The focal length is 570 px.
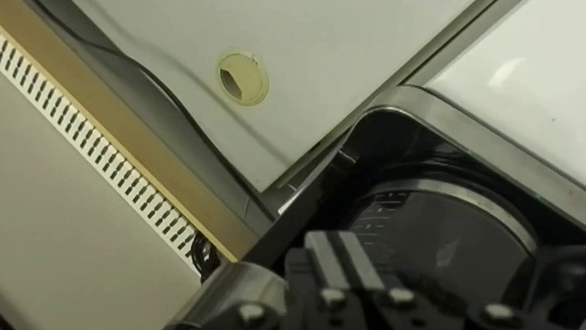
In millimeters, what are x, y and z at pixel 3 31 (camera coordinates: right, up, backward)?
(-351, 163, -675)

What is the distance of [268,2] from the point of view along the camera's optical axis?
63.8 cm

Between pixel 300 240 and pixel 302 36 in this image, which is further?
pixel 302 36

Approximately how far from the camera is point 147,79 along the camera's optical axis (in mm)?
767

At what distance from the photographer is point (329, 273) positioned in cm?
14.4

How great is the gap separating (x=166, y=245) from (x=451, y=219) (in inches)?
16.03

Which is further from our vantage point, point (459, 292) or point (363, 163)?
point (363, 163)

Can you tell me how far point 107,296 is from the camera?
598mm

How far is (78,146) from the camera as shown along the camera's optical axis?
690mm

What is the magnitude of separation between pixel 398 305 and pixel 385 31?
1.618 ft

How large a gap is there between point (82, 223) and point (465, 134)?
43.7cm

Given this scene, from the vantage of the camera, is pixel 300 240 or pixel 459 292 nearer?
pixel 459 292

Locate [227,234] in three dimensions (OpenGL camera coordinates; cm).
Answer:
(-7.6, -8.1, -65.7)

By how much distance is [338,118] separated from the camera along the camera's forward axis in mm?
657

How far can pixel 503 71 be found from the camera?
0.40 meters

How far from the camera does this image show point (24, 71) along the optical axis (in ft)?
2.25

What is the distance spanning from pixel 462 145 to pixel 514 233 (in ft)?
0.22

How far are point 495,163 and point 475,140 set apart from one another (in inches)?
0.82

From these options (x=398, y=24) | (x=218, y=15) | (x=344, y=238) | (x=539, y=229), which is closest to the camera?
(x=344, y=238)

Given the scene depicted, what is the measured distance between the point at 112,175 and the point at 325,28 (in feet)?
0.99

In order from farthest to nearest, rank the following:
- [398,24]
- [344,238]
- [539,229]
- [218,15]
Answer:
[218,15]
[398,24]
[539,229]
[344,238]

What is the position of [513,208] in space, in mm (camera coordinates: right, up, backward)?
(135, -28, -370)

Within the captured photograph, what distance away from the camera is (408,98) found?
16.31 inches
